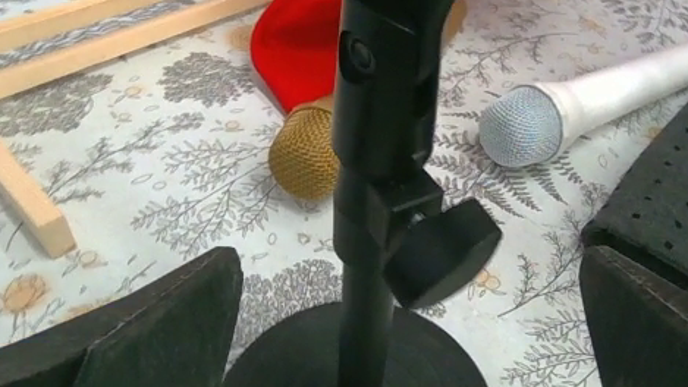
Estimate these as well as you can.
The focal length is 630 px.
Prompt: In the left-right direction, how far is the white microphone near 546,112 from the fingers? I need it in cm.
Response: Right by 7.1cm.

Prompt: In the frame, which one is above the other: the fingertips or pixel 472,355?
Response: The fingertips.

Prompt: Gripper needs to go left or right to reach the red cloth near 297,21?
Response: Left.

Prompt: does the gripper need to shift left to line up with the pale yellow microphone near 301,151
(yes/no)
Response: Yes.

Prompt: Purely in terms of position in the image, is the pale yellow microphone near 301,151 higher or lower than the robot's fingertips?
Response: Higher.

